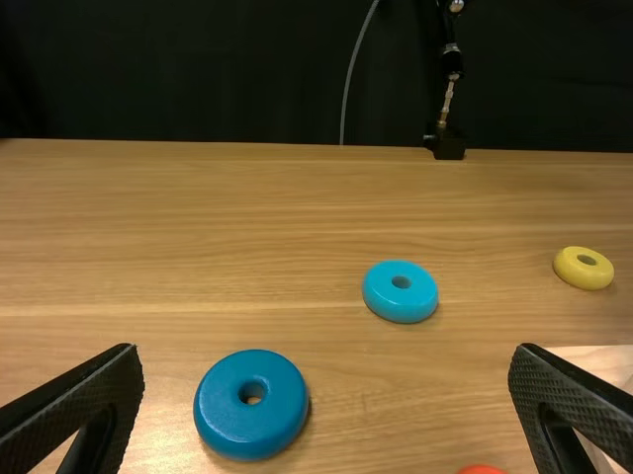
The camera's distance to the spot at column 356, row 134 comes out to 69.1 centimeters.
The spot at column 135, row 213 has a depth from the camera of 41.2 centimeters.
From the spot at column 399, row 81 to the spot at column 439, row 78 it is 6.9 centimeters.
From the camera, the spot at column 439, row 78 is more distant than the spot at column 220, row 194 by 18.9 centimeters.
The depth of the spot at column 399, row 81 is 64.7 centimeters.
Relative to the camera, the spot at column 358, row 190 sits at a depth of 48.7 centimeters.
